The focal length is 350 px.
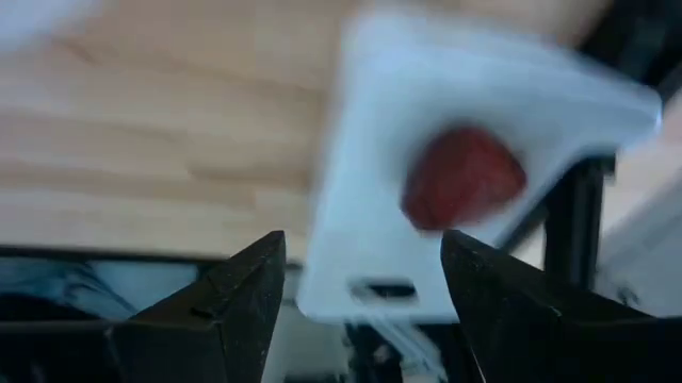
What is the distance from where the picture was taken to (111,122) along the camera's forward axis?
0.746 feet

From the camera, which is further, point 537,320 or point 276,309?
point 276,309

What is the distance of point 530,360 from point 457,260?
31 millimetres

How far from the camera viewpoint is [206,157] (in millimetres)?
257

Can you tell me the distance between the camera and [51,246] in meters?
0.314

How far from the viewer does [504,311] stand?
0.074m

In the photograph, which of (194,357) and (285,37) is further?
(285,37)

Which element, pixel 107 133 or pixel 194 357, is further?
pixel 107 133

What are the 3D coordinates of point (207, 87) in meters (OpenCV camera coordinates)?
(-0.086, -0.066, 0.216)

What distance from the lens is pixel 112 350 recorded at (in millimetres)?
33

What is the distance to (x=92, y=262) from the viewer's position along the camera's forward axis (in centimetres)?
33.7

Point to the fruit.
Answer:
[463, 178]

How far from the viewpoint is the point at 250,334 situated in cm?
7.3

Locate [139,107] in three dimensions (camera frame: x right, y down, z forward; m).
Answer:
(-0.133, -0.054, 0.221)

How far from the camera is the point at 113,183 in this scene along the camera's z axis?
10.50 inches

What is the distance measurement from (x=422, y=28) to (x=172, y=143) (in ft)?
0.607

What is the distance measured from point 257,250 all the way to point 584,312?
70 millimetres

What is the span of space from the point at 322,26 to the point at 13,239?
0.333 metres
